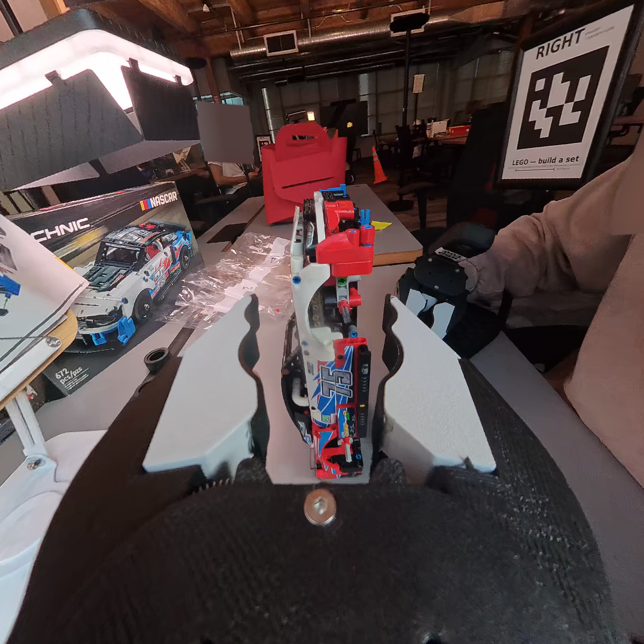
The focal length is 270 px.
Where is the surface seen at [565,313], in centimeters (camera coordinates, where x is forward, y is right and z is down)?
(71.8, 64.7, -2.4)

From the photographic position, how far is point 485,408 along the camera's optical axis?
0.074m

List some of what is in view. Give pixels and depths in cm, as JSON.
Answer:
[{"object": "Lego box", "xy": [115, 265], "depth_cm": 48.6}, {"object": "grey table", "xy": [575, 453], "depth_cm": 28.6}, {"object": "loose tyre", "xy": [157, 359], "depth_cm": 49.0}, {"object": "red bag", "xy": [303, 174], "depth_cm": 93.5}, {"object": "open instruction booklet", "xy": [31, 296], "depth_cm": 27.3}, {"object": "beige sleeve", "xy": [557, 261], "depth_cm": 43.3}]

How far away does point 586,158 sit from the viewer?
56.7 cm

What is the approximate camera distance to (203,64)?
319.8 centimetres

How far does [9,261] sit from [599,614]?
0.473 m

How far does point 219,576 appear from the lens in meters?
0.042

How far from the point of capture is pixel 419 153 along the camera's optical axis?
475.7 cm

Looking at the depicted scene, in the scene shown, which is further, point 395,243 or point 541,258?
point 395,243

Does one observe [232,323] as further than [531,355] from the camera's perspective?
No

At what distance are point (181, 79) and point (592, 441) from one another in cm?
71.6

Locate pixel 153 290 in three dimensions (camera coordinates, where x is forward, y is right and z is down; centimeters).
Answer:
(56.3, -35.2, -6.5)

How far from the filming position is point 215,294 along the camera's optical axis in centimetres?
60.5

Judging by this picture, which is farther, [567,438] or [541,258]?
[541,258]

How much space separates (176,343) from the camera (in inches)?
21.15

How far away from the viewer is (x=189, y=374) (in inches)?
3.31

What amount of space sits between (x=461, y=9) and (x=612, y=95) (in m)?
6.976

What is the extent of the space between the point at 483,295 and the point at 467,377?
0.450m
